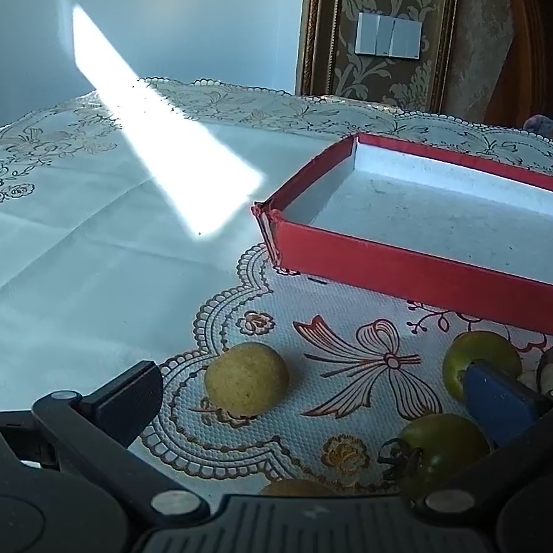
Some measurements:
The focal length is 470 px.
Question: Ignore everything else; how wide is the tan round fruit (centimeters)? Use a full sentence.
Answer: The breadth of the tan round fruit is about 3.2 centimeters.

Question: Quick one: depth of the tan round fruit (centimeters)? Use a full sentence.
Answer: Seen from the camera, the tan round fruit lies at a depth of 16.0 centimeters.

